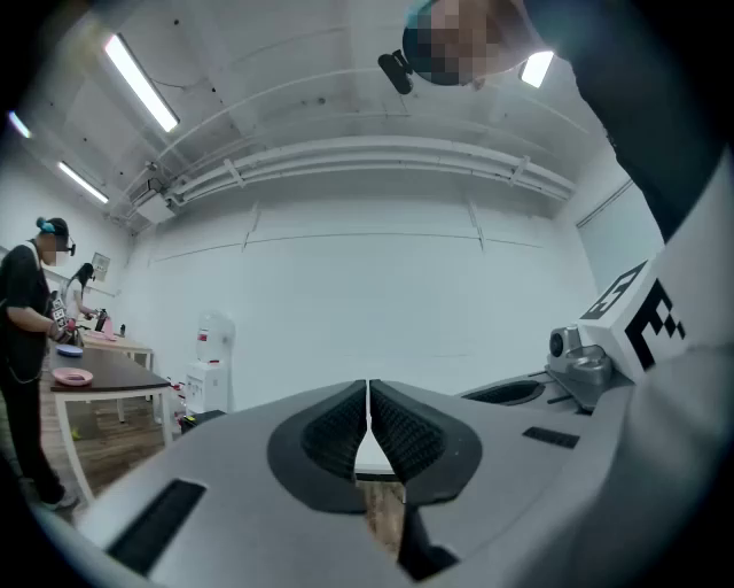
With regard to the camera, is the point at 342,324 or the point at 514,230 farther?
the point at 514,230

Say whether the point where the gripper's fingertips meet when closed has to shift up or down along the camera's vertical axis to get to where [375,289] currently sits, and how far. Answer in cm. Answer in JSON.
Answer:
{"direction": "up", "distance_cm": 9.4}

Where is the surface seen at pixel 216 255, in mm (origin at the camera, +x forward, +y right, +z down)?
(1658, -1806, -471)

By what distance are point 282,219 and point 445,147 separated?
175.7 cm

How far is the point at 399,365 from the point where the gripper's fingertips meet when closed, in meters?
1.269

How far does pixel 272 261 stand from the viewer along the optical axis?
157.0 cm

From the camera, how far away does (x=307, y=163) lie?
1368mm

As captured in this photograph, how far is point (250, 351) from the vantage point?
4.402 ft

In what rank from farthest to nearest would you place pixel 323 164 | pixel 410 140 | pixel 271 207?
1. pixel 271 207
2. pixel 323 164
3. pixel 410 140

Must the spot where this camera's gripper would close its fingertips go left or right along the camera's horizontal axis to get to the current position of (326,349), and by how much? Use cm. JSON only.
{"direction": "left", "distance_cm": 33.3}

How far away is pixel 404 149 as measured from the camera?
1.287m

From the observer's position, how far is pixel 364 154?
131.2 cm

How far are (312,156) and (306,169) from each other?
14.7cm

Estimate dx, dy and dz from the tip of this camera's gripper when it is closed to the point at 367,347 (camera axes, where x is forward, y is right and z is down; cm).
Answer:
(119.7, -0.6, 35.4)

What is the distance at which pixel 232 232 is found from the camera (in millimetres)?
1732

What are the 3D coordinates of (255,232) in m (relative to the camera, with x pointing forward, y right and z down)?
(1.695, -1.265, -0.704)

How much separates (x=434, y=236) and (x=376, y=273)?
0.679m

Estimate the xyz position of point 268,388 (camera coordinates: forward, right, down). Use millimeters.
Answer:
(1250, -834, 797)

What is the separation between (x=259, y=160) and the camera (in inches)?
49.89

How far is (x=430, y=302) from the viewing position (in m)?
1.374

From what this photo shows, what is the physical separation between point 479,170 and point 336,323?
6.530 feet

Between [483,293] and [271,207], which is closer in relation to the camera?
[483,293]

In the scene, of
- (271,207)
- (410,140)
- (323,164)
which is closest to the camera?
(410,140)

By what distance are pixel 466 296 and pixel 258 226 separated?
2261mm

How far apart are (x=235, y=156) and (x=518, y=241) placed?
11.677 ft

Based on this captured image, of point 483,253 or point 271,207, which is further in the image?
point 271,207

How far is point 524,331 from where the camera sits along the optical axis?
4.080ft
